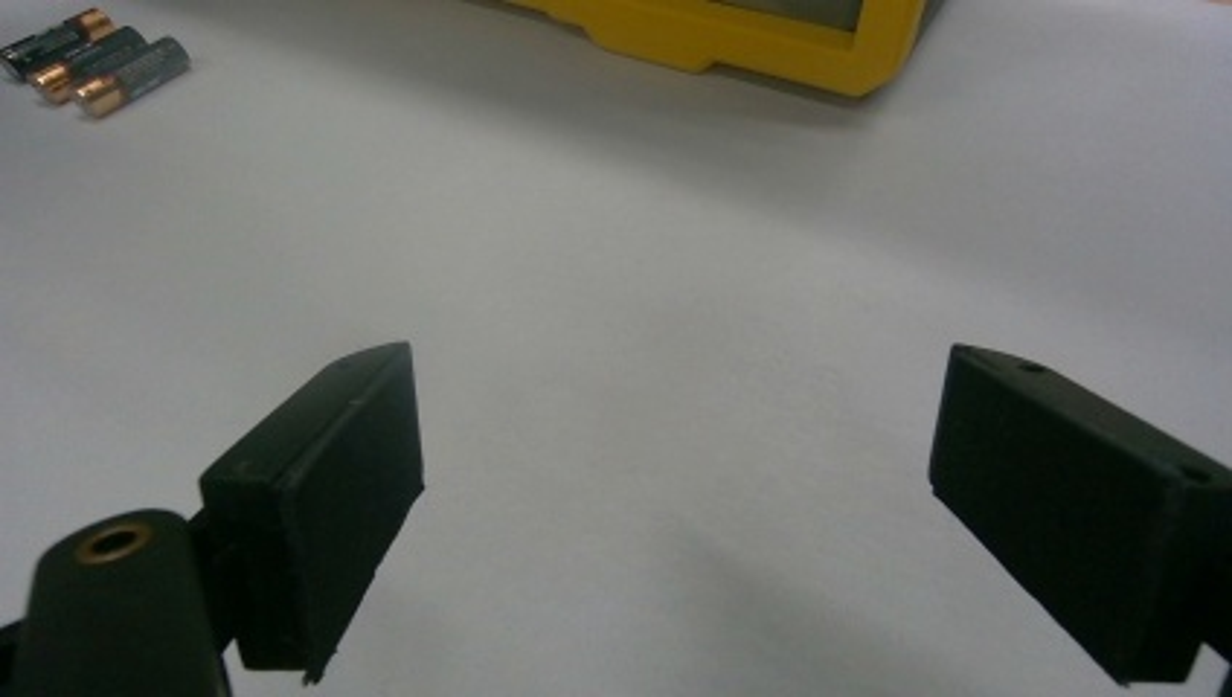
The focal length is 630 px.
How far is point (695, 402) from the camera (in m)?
0.17
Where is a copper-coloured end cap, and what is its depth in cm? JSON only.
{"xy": [100, 97], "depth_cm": 26.3}
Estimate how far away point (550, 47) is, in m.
0.29
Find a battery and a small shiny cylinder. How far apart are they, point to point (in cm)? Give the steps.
Battery: pixel (161, 62), depth ≈ 27.9 cm
Small shiny cylinder: pixel (106, 56), depth ≈ 27.4 cm
Difference in the image plane ≈ 2.0 cm
Depth difference = 27.9 − 27.4 = 0.5 cm
Straight-line distance = √(difference in the image plane² + depth difference²) = √(2.0² + 0.5²) = 2.1 cm
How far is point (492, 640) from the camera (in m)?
0.13
